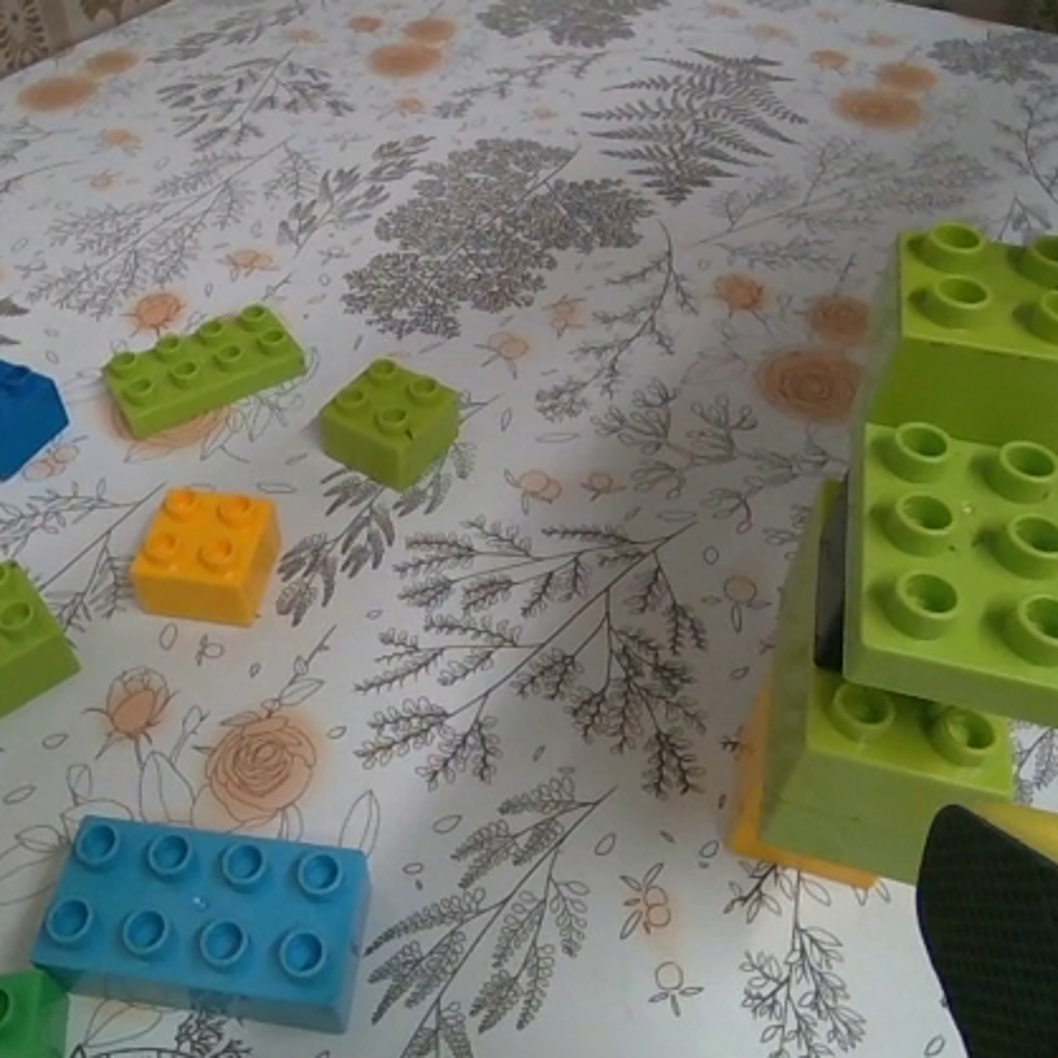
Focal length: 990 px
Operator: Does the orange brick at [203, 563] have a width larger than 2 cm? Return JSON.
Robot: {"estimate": true}
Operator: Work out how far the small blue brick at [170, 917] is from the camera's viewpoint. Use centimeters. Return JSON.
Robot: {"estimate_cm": 19.9}
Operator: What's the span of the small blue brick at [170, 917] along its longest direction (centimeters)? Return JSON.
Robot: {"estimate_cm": 6.3}
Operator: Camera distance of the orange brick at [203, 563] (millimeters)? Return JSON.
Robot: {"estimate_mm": 262}
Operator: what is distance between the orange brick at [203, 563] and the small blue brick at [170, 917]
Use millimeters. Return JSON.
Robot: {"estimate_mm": 93}
